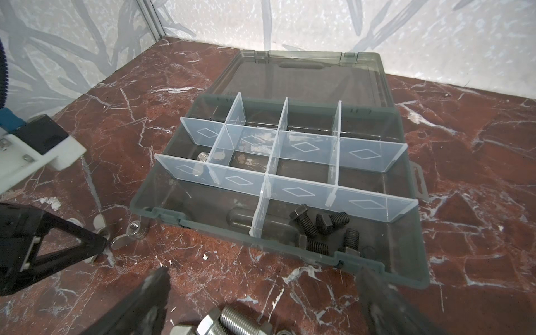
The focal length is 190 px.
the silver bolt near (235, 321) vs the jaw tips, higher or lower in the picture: lower
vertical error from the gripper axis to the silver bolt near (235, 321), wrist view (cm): down: 11.1
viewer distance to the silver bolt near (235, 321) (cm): 17.6
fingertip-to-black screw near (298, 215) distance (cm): 13.0
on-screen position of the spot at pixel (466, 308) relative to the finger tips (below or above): below
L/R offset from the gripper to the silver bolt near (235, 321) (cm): left: 2.2
